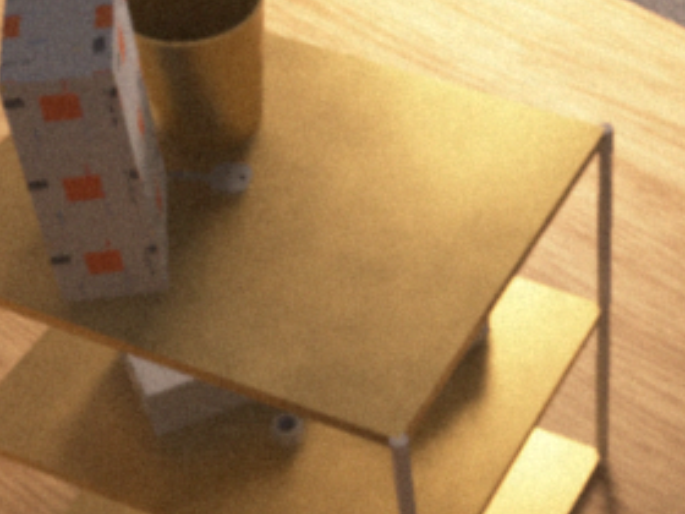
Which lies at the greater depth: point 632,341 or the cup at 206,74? point 632,341
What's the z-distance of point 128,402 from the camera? 1208 mm
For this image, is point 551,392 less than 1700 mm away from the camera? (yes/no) yes
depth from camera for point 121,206 999 mm
